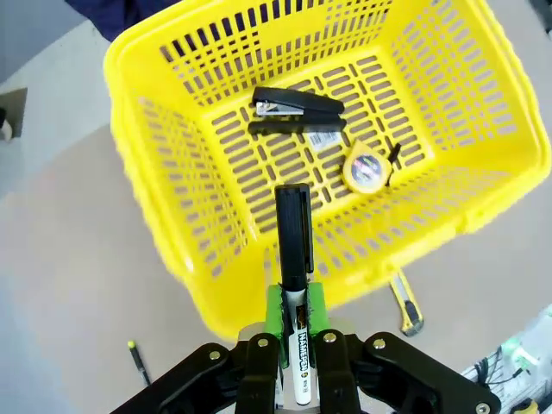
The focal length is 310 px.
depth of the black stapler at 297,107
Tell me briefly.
The z-distance from the camera to the black stapler at 297,107 is 14.4 inches.
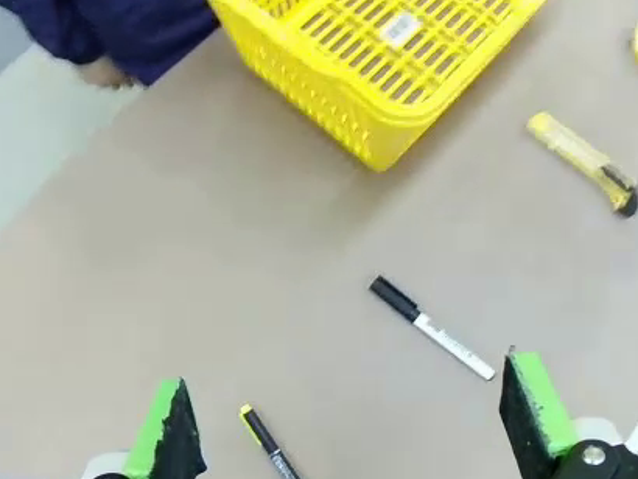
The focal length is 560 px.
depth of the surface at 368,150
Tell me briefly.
The z-distance from the camera to the surface at 368,150 is 18.8 inches.
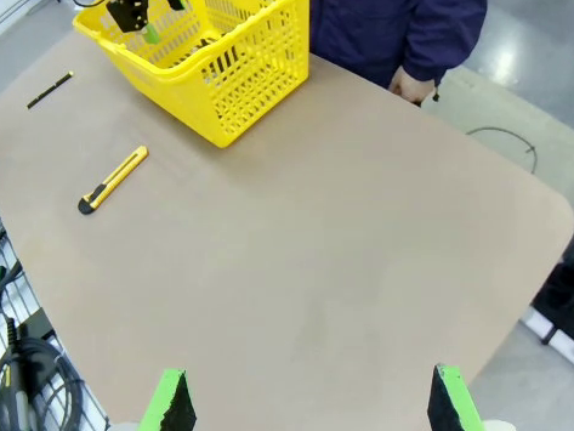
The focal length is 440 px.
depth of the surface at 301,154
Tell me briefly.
The z-distance from the camera to the surface at 301,154 is 24.2 inches.
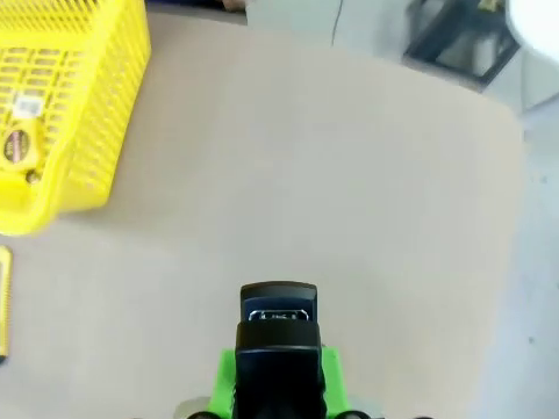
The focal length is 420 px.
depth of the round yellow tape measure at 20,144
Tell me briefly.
The z-distance from the camera to the round yellow tape measure at 20,144 is 16.1 inches.
